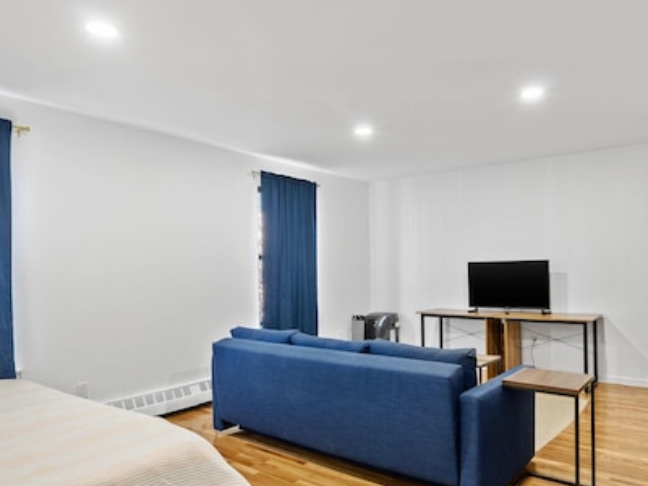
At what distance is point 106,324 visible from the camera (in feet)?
13.6

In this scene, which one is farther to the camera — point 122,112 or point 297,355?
point 122,112

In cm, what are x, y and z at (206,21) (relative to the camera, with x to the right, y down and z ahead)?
(-56, -107, 256)

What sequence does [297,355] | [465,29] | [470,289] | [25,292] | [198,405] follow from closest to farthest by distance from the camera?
[465,29]
[297,355]
[25,292]
[198,405]
[470,289]

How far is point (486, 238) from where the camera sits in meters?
5.95

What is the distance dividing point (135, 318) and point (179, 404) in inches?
35.4

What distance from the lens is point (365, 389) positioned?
279cm

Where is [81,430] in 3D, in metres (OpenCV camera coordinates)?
(-0.97, 0.76, 2.03)

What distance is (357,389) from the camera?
283 centimetres

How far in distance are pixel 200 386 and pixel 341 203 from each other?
3012 millimetres

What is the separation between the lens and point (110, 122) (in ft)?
14.2

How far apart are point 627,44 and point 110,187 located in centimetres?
382

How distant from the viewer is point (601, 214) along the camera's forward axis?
510 cm

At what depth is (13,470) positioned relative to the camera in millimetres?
1652

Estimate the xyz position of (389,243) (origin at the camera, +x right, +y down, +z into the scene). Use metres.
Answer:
(0.94, 0.02, 6.91)

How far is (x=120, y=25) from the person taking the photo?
262 cm

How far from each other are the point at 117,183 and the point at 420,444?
3244 millimetres

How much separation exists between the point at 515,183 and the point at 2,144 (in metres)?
4.92

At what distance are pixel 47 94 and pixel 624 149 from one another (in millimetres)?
5188

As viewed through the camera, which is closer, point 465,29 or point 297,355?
point 465,29

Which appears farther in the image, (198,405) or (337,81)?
(198,405)

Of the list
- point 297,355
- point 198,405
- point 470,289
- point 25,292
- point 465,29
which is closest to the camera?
point 465,29

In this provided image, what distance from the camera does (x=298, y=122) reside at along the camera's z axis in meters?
4.22
